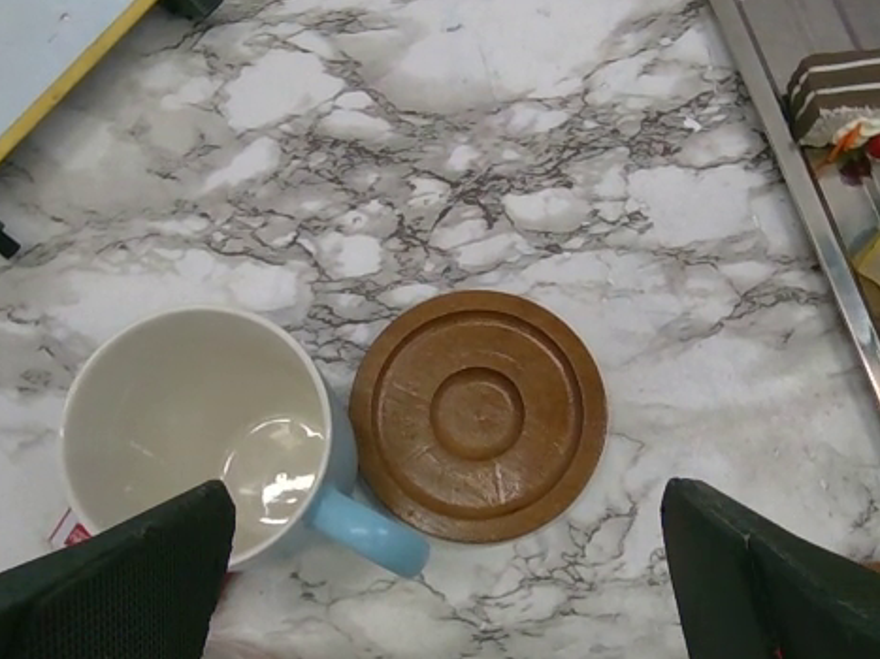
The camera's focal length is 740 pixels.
Would the fingertips end up short of the brown saucer at (477, 415) if the gripper moved forward exactly 3.5 inches? Write 1 for yes and 0 for no.
Answer:
1
Tell me: which way should the gripper move sideways to line up with the blue cup at (195, 424), left or right?
Answer:
left
I need the blue cup at (195, 424) at the brown saucer at (477, 415). Do I move it left or right in the picture?
Answer:
right
